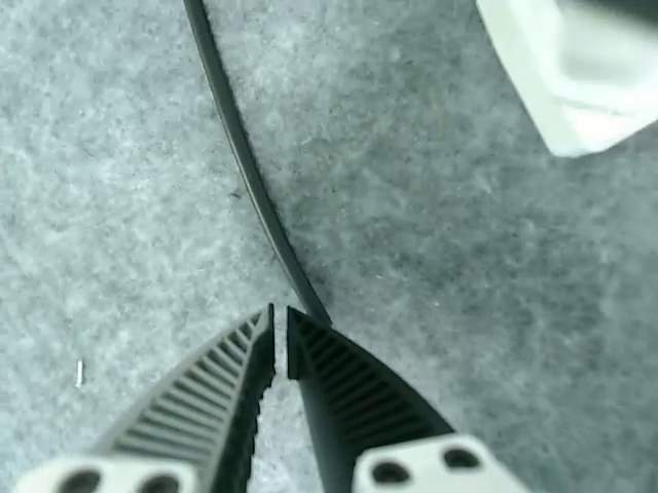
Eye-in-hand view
(1) Seen from the camera, which is farther off, point (252, 400) or point (602, 252)?
Solution: point (602, 252)
(2) Measure point (602, 252) to point (446, 478), straight line. Use inches. Leave out the unit.
Solution: 3.4
(3) I need the actual distance from point (332, 198) to point (250, 188), not the on-screen one. Use inches. Leave out the unit.
Solution: 1.0
(4) Report the depth value at point (446, 478). Use inches. Leave out the unit.
Solution: 2.8
(5) For this image, determine the depth of point (332, 198). Use inches. Leave out the unit.
Solution: 5.5
(6) is the camera less than 10 in away from point (273, 92)
Reply YES or NO.
Solution: YES.
(7) Point (250, 188) — depth (inches)? Leave out the unit.
Solution: 5.7
(8) How far off is point (163, 210) from whoever took this picture (inches)? Leave out the unit.
Solution: 6.0
